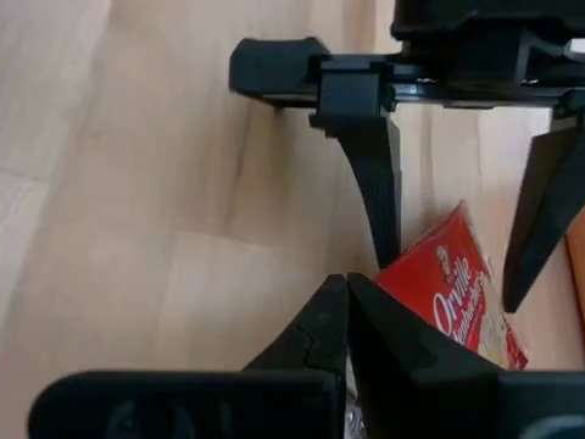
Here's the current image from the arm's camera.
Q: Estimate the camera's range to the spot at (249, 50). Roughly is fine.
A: 0.15 m
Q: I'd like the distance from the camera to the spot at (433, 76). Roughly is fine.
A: 0.15 m
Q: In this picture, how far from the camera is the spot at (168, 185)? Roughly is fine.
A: 0.16 m
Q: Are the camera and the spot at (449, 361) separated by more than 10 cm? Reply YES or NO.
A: NO
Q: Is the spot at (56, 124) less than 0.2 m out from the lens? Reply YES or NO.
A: YES
